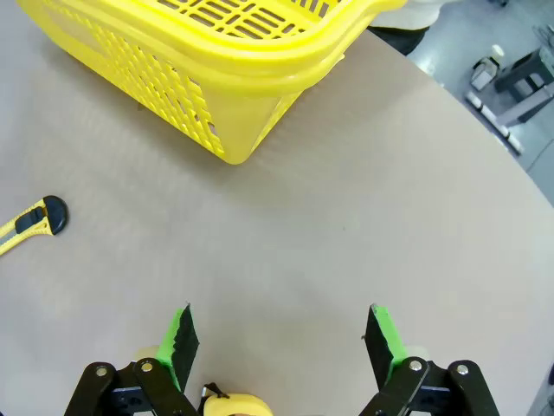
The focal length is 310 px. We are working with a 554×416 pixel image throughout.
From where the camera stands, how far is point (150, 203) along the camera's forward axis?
249 millimetres

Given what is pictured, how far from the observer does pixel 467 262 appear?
0.914 feet

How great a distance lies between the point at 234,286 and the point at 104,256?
113mm

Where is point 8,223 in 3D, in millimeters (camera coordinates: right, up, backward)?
(-251, -8, -217)

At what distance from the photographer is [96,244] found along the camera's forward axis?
0.775 ft

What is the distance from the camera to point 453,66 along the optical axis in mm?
1536

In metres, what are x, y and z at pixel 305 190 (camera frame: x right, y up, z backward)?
(0.024, 0.021, -0.269)

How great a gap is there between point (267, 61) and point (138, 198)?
213 millimetres

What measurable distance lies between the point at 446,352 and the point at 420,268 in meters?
0.092

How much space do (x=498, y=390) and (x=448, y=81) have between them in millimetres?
1743

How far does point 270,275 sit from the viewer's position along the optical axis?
251mm

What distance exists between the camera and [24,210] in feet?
0.755

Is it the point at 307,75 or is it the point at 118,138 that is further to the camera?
the point at 118,138

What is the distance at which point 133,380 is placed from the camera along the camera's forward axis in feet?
0.277

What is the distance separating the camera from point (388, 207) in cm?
27.7

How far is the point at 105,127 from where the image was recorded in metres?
0.256

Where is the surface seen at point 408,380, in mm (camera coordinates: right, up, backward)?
(40, -51, -81)

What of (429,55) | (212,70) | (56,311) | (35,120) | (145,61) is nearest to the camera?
(212,70)

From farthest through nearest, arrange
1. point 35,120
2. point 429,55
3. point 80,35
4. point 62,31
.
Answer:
1. point 429,55
2. point 35,120
3. point 62,31
4. point 80,35

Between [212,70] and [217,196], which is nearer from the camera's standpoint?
[212,70]

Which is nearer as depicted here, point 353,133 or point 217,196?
point 217,196

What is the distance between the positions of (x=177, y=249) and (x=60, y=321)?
0.130 metres

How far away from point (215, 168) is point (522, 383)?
17.20 inches
